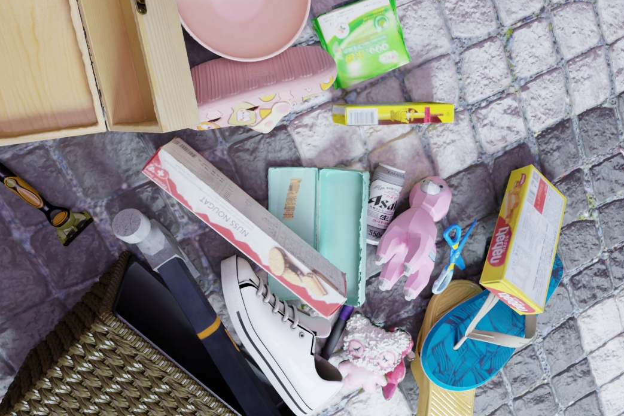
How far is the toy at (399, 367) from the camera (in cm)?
80.7
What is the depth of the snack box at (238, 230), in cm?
65.6
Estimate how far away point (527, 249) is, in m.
0.769
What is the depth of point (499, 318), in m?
0.770
